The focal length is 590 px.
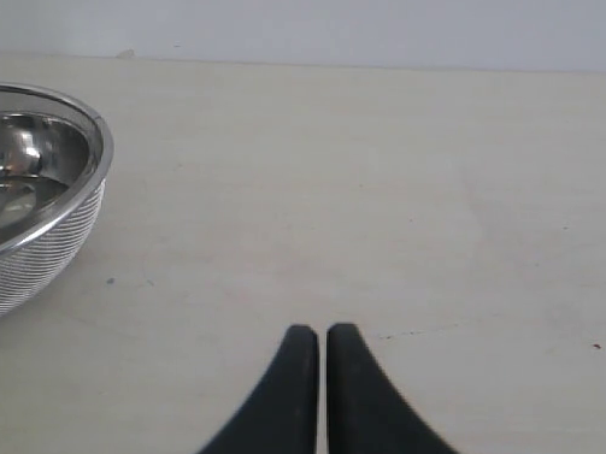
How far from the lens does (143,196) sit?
0.454 metres

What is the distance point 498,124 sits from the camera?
1.842 ft

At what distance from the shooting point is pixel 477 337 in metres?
0.345

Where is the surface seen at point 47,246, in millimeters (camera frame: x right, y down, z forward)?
(-134, 10, 322)

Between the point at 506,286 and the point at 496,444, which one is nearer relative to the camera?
the point at 496,444

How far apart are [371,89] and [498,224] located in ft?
0.815

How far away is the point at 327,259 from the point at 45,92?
0.227 metres

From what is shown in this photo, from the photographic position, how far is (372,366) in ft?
0.310

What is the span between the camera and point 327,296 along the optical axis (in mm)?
370

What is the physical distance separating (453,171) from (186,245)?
0.229 meters

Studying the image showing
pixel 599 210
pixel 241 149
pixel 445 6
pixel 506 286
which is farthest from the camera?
pixel 445 6

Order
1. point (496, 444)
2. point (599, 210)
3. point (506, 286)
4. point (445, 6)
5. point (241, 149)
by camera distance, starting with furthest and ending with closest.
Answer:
point (445, 6)
point (241, 149)
point (599, 210)
point (506, 286)
point (496, 444)

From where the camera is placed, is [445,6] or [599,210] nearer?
[599,210]

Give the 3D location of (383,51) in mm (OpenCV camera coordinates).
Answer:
(89, -195, 649)

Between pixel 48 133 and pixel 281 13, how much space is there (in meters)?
0.300

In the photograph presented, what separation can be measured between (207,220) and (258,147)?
4.46 inches

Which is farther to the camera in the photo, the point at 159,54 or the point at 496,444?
the point at 159,54

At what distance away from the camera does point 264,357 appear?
33.2 cm

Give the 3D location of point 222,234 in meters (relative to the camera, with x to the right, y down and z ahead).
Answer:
(-0.056, 0.005, 0.419)

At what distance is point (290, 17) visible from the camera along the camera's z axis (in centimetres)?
62.8

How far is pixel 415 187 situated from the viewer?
0.473m

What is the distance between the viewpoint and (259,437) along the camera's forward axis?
0.256 ft
